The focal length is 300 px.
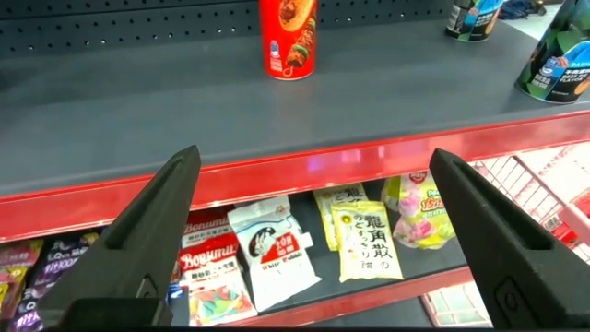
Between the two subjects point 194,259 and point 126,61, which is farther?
point 194,259

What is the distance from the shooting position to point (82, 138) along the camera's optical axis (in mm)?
310

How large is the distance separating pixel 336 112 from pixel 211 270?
0.44 metres

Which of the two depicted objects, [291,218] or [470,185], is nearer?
[470,185]

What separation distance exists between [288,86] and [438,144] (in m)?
0.19

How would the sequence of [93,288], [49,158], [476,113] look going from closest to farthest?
[93,288] < [49,158] < [476,113]

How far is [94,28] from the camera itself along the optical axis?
0.45m

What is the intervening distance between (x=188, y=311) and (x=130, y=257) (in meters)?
0.59

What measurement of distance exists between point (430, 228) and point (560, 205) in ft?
0.73

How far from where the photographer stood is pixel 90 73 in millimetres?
418

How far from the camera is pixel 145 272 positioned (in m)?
0.08

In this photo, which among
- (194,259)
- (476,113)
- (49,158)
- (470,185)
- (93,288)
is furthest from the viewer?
(194,259)

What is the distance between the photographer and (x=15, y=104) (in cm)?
36.2

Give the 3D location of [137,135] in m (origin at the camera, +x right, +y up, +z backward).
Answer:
(-0.163, 0.037, -0.312)

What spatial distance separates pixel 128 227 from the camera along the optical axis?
0.286ft

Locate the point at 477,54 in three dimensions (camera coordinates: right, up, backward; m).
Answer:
(0.274, 0.173, -0.450)

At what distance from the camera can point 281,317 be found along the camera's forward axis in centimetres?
60.0

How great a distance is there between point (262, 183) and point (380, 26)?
1.352 feet

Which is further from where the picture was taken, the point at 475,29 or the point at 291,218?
the point at 291,218

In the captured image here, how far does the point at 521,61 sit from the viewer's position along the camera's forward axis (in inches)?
16.99

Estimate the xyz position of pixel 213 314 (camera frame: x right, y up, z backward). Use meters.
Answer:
(-0.157, -0.277, -0.578)

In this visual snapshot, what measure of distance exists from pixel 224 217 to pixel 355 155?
0.50 metres

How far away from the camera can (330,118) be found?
0.33 meters
